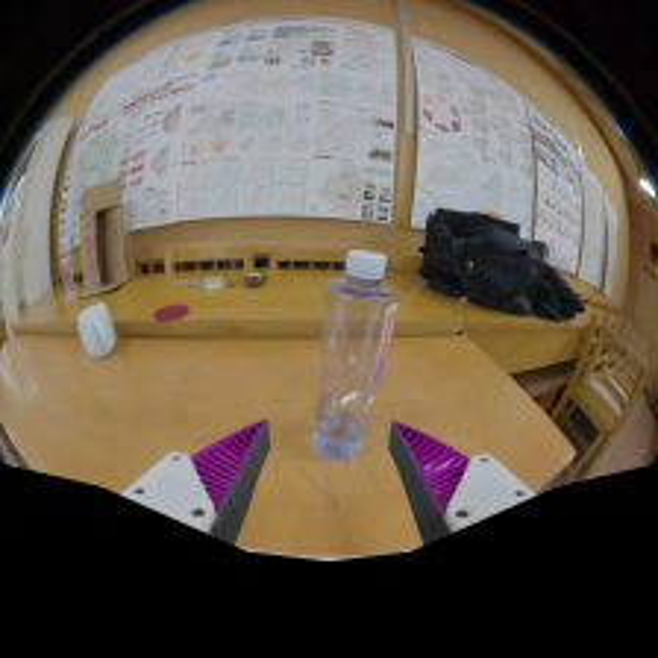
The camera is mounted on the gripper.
What's the depth of pixel (418, 139) in this frame, in centimeters? Number only. -> 78
Pick the nearer of pixel (133, 348) and pixel (459, 262). -> pixel (133, 348)
Need depth of pixel (221, 177) from the camera. Measure in centimeters. Number only. -> 76
